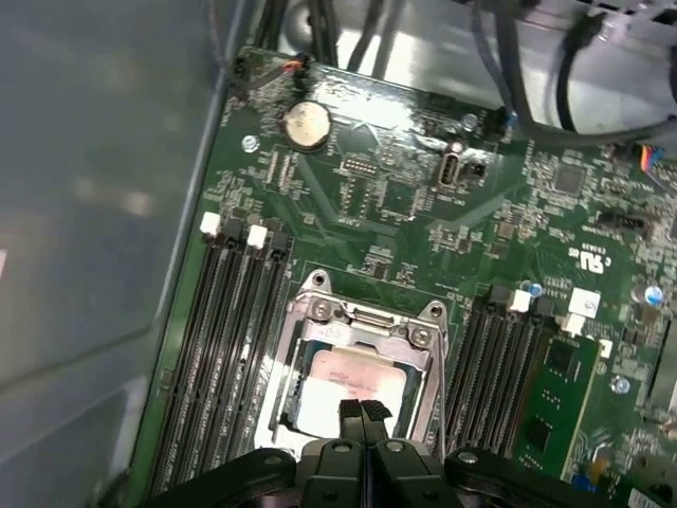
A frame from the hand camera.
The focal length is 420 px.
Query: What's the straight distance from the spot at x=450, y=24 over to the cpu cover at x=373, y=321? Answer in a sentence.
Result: A string stretched from the spot at x=450, y=24 to the cpu cover at x=373, y=321 would measure 0.149 m.
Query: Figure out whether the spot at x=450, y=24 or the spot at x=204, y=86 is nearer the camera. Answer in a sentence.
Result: Of the spot at x=450, y=24 and the spot at x=204, y=86, the one nearer the lens is the spot at x=204, y=86.
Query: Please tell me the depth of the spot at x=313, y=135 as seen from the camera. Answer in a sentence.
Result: The distance between the lens and the spot at x=313, y=135 is 0.186 m.
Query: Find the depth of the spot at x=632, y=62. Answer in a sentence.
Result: The spot at x=632, y=62 has a depth from the camera of 0.205 m.
